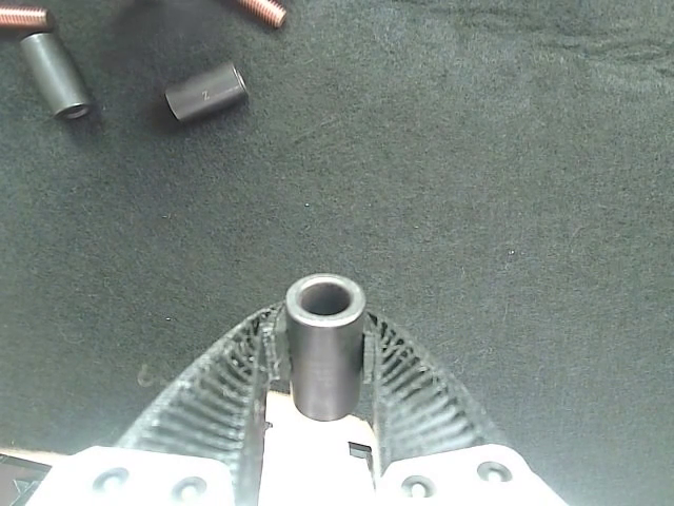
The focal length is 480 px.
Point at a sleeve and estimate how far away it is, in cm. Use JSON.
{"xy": [325, 372], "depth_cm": 12.0}
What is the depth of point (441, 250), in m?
0.248
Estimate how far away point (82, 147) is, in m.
0.235
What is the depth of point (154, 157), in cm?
23.7
